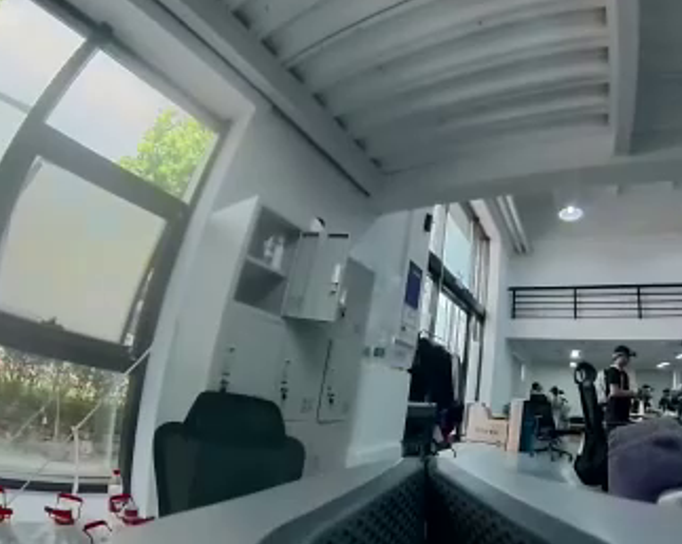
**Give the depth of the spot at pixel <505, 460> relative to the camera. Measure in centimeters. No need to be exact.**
379 centimeters

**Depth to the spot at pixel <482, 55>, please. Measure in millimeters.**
1574 millimeters

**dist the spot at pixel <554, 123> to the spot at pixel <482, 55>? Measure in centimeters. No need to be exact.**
74 centimeters

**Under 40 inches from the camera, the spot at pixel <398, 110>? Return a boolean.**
false

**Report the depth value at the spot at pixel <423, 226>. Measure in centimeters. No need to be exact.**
374 centimeters

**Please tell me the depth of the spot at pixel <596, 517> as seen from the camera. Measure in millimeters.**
43 millimeters

